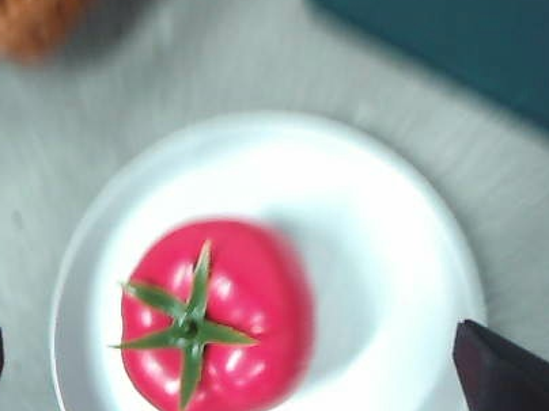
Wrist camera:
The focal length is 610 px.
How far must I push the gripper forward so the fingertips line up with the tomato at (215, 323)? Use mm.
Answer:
80
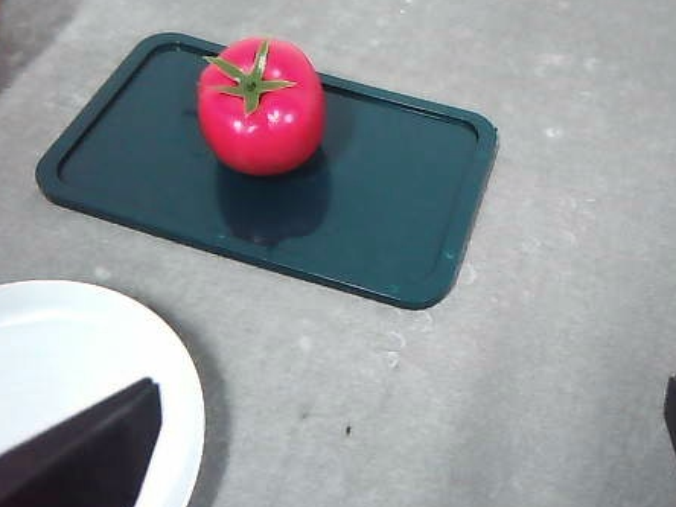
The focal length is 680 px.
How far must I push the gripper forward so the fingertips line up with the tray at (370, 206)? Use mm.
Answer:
310
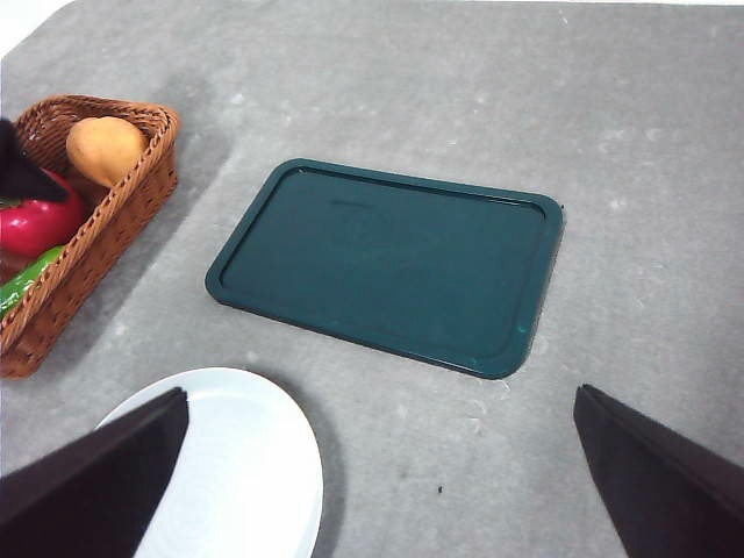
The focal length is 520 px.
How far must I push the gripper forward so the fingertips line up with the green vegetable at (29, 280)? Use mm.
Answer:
301
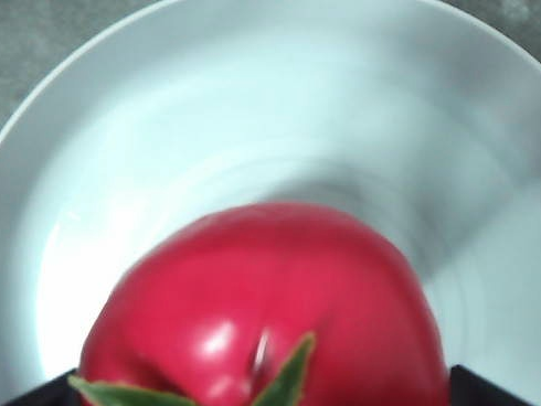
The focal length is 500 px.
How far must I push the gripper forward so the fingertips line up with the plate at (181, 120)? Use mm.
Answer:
41
